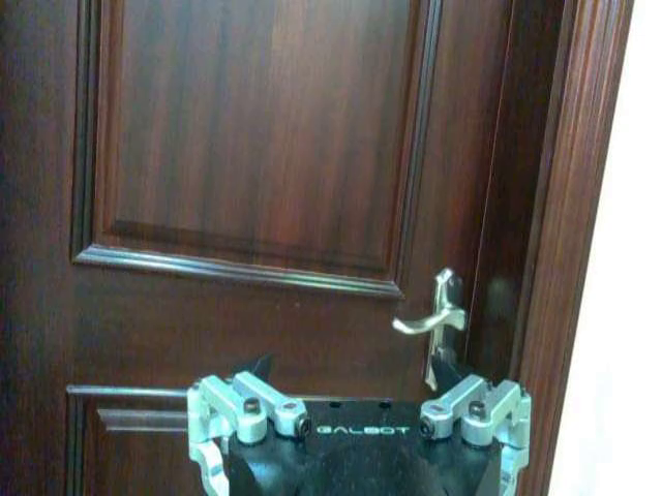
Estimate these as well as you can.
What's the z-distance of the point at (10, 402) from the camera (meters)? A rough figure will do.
0.42 m.

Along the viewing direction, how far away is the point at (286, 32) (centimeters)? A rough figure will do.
44 cm.

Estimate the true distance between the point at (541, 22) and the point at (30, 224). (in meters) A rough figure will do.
0.68 m.

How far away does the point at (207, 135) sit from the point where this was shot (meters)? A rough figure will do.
0.44 m.

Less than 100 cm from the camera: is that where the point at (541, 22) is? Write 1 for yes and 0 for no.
1

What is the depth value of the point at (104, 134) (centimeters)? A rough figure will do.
41 cm.

